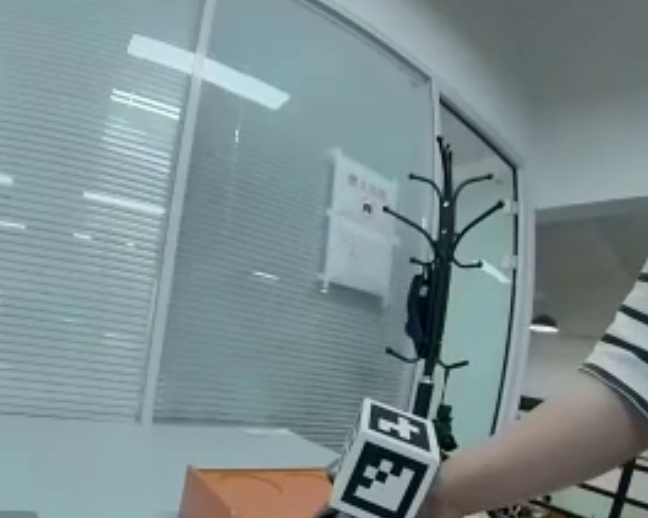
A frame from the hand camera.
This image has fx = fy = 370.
The camera is separated from pixel (x=114, y=281) by 3 ft.
The camera is separated from pixel (x=484, y=340) by 7 ft.
The camera is separated from pixel (x=418, y=106) by 6 ft.
